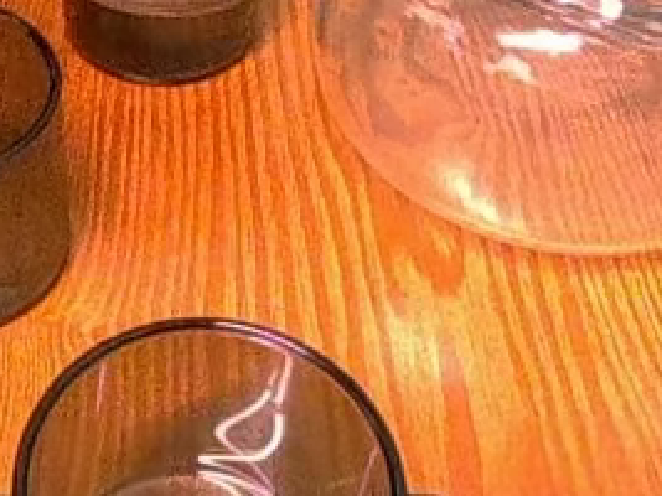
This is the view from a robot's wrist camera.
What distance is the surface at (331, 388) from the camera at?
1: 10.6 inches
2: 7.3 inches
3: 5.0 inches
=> 2
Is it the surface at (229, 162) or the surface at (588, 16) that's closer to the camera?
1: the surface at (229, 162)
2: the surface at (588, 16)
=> 2
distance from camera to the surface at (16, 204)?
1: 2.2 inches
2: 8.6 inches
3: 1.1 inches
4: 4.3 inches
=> 2
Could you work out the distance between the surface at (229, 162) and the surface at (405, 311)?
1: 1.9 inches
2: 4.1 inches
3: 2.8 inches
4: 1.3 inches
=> 3
